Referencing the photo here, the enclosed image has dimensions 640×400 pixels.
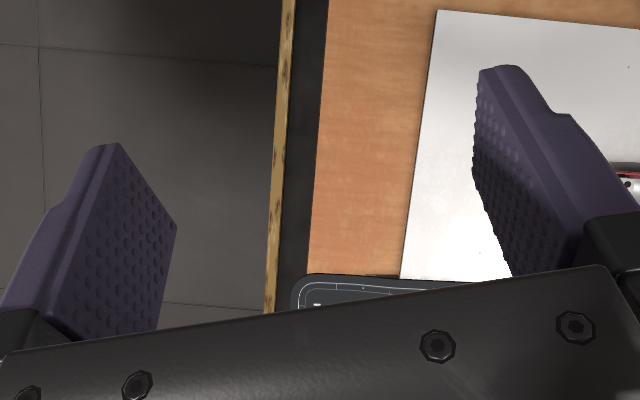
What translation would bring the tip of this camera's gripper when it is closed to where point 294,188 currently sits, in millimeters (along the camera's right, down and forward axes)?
(-19, 2, 268)

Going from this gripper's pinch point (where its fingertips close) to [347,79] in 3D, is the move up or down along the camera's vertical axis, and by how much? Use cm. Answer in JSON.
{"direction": "up", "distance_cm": 7.3}

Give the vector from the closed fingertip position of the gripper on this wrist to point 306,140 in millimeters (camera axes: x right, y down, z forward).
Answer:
(-8, -39, 259)

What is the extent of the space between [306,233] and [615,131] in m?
0.25

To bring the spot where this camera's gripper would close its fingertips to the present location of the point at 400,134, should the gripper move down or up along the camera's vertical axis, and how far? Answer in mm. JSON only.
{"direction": "up", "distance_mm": 35}

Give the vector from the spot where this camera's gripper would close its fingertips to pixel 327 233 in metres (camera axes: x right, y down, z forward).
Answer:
(0.009, 0.037, 0.209)

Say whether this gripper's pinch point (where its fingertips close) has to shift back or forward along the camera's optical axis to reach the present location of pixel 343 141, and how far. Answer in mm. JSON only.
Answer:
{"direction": "forward", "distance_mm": 195}

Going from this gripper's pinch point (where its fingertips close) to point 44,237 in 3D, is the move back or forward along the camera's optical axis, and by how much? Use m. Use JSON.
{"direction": "back", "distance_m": 0.030}

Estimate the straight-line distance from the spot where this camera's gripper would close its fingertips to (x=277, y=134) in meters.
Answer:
0.26

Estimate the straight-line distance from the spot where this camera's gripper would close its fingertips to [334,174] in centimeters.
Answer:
20.1

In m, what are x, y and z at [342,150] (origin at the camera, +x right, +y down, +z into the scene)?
(0.016, -0.036, 0.327)

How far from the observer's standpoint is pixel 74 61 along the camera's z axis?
3.434 ft

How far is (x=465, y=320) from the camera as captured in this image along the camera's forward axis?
6.2cm

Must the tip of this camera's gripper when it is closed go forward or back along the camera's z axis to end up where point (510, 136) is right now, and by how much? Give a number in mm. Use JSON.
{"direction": "back", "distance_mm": 34}

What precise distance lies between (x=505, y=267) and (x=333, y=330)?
0.31m

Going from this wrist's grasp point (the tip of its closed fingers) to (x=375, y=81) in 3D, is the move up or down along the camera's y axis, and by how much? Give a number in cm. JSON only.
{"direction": "up", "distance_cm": 7.1}

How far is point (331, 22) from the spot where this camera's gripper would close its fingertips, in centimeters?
21.1

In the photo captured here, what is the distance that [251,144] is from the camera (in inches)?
42.39

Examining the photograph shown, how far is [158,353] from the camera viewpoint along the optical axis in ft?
0.23

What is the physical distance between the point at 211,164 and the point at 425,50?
0.84 meters
